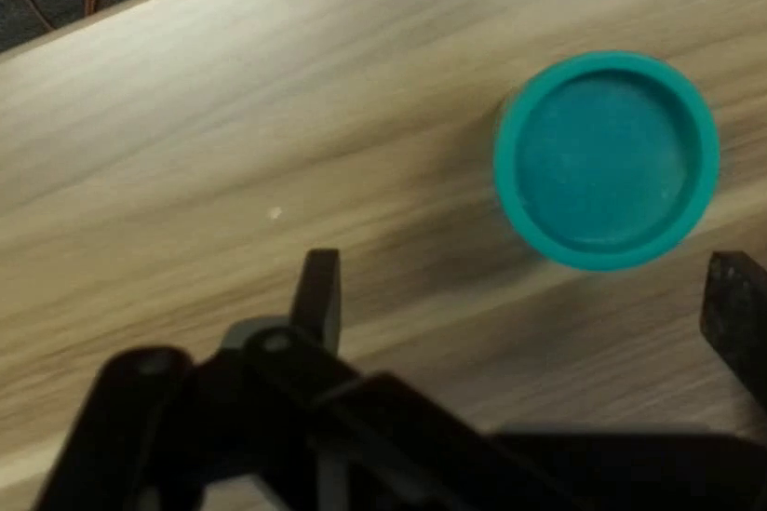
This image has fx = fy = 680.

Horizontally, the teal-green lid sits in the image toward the right.
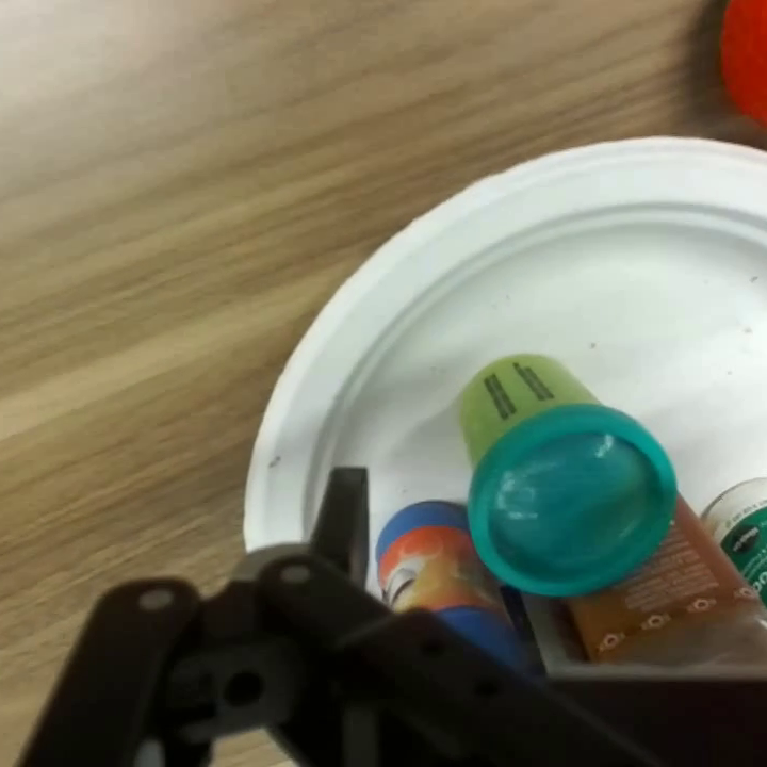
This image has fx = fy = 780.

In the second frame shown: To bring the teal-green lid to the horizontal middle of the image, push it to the left.
